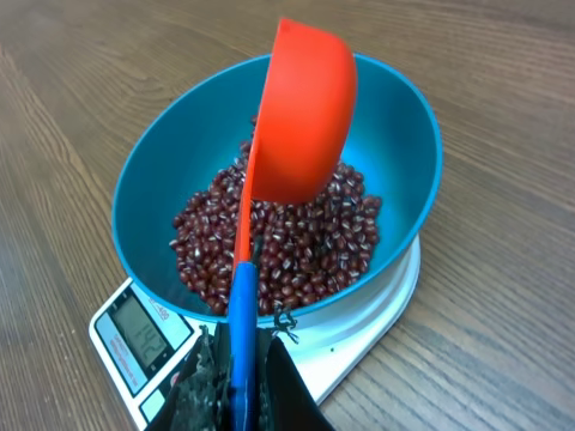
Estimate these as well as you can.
[INFO] the surface at <11, 360> or the surface at <534, 56> farther away: the surface at <534, 56>
[INFO] line length the surface at <52, 319> to the surface at <409, 362>: 10.5 inches
[INFO] the surface at <477, 254> z-depth: 9.9 inches
[INFO] farther from camera (the surface at <409, 362> vs the surface at <210, 40>): the surface at <210, 40>
[INFO] the surface at <431, 317> vs the surface at <52, 319> closest: the surface at <431, 317>
